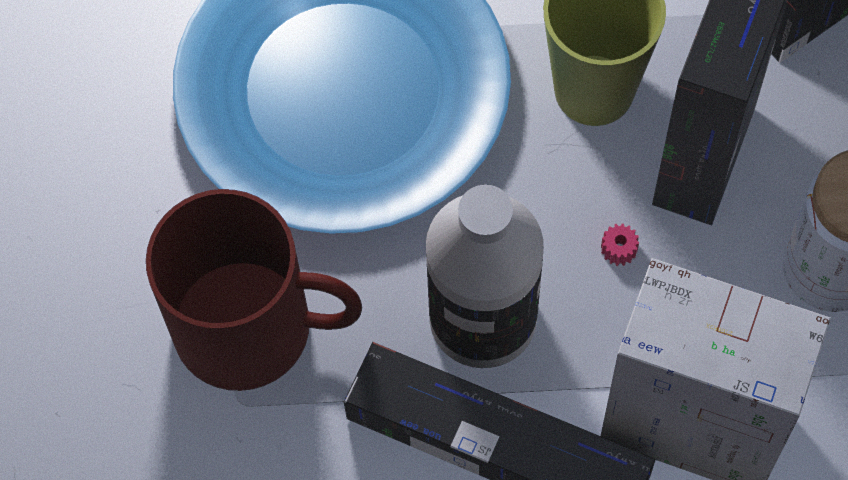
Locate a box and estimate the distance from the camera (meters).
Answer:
(711,375), 1.081 meters

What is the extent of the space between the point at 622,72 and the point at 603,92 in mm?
31

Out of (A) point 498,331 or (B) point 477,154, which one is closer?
(A) point 498,331

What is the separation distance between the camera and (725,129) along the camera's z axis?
1.164 meters

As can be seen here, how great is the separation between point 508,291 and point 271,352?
0.519 ft

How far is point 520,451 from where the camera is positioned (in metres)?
1.197

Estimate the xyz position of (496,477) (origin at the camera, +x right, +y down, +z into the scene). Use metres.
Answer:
(0.044, 0.143, 1.216)

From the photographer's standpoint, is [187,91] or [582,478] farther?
[187,91]

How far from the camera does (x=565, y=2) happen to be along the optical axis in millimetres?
1264

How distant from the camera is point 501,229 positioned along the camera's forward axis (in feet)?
3.629

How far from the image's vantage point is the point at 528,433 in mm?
1201

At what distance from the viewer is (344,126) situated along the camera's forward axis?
1316 millimetres

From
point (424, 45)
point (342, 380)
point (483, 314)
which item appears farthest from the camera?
point (424, 45)

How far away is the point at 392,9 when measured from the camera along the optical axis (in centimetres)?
134.7

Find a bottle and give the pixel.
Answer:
(484,277)

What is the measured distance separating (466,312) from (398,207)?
0.134m

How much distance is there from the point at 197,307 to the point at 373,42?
21.6 cm

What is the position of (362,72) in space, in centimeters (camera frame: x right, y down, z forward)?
(-4.0, -11.0, 133.1)

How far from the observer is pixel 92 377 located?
1.260 meters
